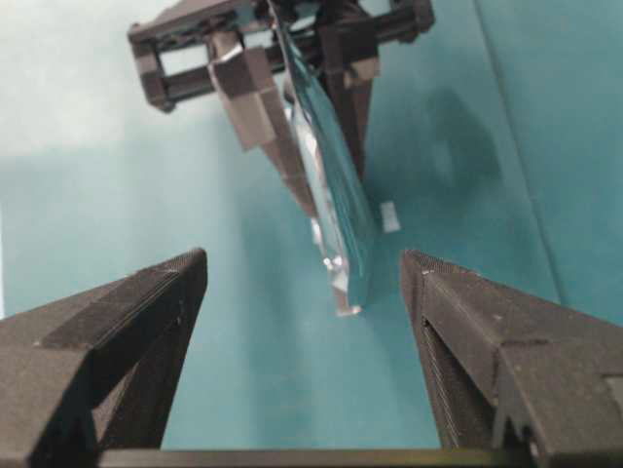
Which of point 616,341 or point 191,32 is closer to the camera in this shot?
point 616,341

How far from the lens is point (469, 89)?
15.66 inches

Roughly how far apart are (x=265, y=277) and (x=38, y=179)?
167 millimetres

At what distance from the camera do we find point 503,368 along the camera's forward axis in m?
0.087

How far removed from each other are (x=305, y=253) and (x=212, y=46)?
0.447ft

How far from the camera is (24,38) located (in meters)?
0.444

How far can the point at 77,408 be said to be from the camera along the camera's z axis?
0.088m

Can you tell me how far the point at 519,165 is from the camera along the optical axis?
1.253 ft

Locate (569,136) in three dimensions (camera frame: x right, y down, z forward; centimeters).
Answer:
(15.9, -6.5, 38.3)

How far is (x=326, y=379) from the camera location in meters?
0.364

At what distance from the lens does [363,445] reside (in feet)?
1.161

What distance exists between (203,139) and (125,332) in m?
0.319

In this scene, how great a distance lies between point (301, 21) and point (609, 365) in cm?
27.6

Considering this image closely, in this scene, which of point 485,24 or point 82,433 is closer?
point 82,433

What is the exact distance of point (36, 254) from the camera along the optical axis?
40.3cm

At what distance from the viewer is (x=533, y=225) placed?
0.372 metres

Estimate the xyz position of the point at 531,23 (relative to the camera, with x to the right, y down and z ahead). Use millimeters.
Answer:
(143, -140, 404)

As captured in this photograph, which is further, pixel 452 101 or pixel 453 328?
pixel 452 101

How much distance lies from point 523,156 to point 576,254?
67 millimetres

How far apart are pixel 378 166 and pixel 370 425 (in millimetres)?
154

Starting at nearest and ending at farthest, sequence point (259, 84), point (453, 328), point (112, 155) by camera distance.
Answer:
point (453, 328) → point (259, 84) → point (112, 155)

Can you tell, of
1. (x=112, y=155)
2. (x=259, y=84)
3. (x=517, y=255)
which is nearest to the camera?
(x=259, y=84)

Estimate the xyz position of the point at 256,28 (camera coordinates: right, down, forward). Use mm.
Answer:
(-25, -103, 304)
